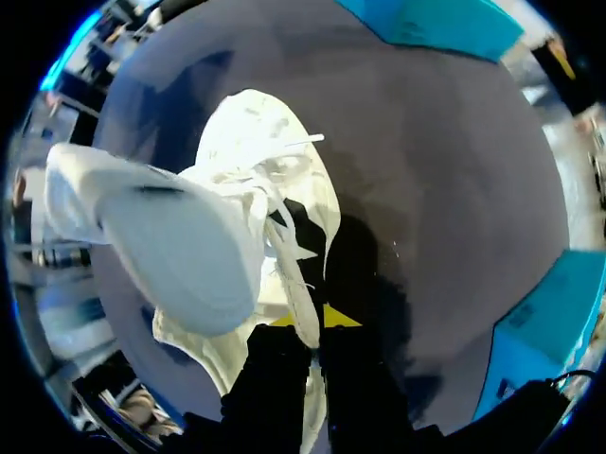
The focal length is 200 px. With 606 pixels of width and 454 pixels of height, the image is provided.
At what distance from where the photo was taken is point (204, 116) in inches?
7.21

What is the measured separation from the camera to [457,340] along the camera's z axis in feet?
0.55

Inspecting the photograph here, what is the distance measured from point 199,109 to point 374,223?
24.9 centimetres

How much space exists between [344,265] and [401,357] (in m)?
0.13

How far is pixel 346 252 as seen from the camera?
17.5 cm

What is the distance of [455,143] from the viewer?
0.543ft

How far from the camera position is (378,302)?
17.3 centimetres

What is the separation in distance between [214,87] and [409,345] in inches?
15.26

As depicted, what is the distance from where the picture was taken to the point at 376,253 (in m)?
0.17

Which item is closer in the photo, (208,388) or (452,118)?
(452,118)

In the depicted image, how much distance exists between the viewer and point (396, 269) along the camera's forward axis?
172 mm

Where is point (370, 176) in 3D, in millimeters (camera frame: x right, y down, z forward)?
(50, -51, 172)

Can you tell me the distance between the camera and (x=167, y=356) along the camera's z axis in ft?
0.62

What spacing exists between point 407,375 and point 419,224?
177 mm

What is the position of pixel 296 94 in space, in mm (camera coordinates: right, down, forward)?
(-21, -149, 176)

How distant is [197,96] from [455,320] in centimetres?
42.4

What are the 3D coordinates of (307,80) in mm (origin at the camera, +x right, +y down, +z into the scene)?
(-10, -170, 175)

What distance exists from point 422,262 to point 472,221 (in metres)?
0.08

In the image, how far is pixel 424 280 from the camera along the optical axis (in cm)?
17.0
